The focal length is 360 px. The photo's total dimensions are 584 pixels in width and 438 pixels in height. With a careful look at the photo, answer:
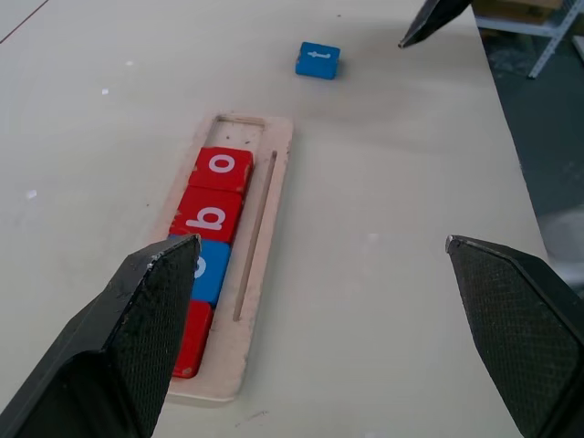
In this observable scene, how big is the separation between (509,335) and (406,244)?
0.378 ft

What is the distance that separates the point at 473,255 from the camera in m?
0.09

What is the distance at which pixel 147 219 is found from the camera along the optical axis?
18.4cm

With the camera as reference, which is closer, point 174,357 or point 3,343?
point 174,357

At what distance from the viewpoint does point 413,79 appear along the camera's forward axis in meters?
0.27

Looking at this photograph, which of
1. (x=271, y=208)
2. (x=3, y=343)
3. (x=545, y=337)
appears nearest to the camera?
(x=545, y=337)

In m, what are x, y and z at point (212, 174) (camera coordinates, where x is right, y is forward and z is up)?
(-0.044, 0.197, 0.025)

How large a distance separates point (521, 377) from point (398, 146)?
0.18 m

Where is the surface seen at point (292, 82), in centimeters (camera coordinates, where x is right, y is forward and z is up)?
(0.0, 25.9, 9.9)

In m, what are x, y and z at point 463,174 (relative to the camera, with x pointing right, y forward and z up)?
(0.105, 0.219, 0.028)

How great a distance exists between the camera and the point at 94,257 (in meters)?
0.17

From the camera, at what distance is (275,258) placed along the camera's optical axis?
0.18 meters

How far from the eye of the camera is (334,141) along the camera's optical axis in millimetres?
227

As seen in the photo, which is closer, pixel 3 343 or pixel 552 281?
pixel 552 281

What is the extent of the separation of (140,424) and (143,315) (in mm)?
20

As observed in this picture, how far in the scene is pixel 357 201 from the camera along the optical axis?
7.95 inches

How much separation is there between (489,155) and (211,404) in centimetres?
21.6

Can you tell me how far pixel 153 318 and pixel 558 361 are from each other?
7.4cm

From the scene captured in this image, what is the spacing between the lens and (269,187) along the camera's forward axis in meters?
0.20

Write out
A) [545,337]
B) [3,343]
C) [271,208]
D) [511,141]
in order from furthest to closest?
1. [511,141]
2. [271,208]
3. [3,343]
4. [545,337]

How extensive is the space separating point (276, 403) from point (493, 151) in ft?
0.67

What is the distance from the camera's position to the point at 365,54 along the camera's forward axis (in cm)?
28.7

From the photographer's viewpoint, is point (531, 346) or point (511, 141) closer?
point (531, 346)
